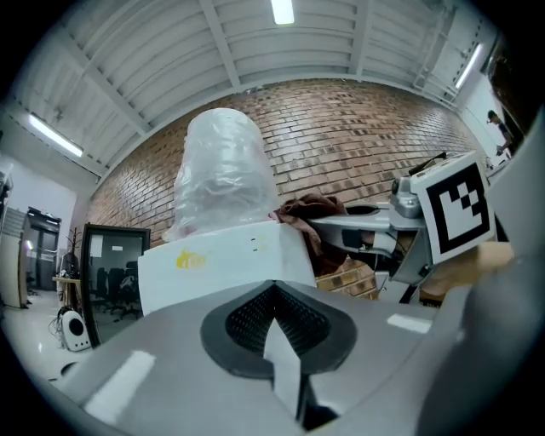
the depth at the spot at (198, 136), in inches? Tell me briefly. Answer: Measured from the camera, the spot at (198, 136) is 10.8 in away.
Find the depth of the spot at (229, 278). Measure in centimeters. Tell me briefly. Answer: The distance between the lens and the spot at (229, 278) is 13.8 cm.
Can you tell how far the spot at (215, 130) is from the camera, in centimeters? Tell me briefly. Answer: From the viewpoint of this photo, the spot at (215, 130) is 27.7 cm away.
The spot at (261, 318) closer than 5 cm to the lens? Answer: Nope.
